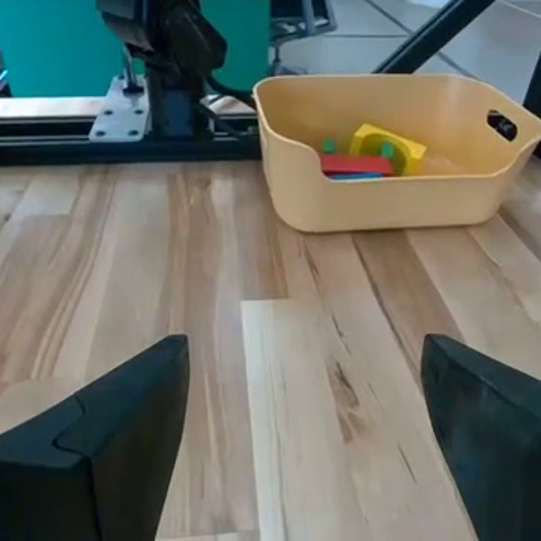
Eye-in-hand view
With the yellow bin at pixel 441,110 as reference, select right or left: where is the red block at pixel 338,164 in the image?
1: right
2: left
2
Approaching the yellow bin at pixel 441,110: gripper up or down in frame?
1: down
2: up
2
